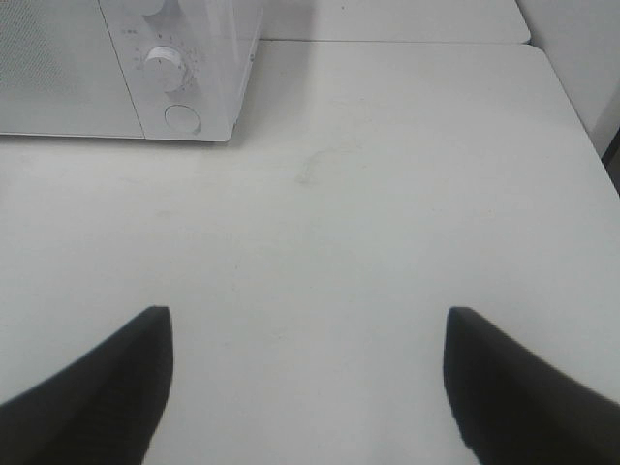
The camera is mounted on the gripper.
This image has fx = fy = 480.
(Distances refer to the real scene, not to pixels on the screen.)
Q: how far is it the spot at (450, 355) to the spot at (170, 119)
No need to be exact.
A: It's about 45cm.
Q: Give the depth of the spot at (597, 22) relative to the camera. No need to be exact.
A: The spot at (597, 22) sits about 55cm away.
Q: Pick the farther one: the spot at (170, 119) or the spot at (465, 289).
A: Looks like the spot at (170, 119).
